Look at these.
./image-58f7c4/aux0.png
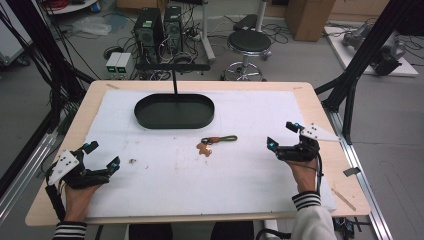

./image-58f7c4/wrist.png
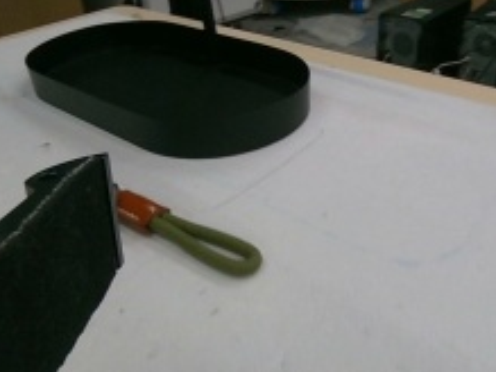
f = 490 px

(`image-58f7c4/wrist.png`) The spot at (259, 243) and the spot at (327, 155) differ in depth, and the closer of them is the spot at (259, 243).
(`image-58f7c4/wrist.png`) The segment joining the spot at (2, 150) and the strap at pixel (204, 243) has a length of 20.3 centimetres.
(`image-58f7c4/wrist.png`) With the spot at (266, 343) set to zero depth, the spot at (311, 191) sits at 8.8 centimetres.
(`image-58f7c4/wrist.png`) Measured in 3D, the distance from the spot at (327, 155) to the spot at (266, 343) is 15.7 centimetres.
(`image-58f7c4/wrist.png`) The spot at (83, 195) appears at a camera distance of 8.2 centimetres.
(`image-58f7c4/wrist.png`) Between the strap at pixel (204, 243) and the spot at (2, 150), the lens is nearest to the strap at pixel (204, 243).
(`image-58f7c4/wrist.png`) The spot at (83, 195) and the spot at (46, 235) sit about 1.1 centimetres from each other.
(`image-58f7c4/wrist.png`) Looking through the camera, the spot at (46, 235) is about 7.2 centimetres away.
